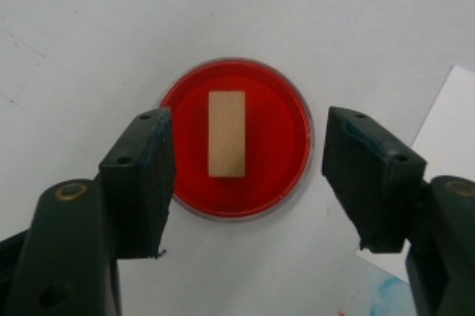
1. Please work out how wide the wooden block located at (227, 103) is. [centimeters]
Roughly 1.4 cm
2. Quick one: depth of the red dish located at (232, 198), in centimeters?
Roughly 15.9 cm
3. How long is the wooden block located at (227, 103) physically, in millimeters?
Roughly 35 mm
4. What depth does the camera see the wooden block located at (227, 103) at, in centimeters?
Roughly 13.7 cm
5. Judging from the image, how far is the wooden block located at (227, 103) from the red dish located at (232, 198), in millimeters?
Roughly 48 mm
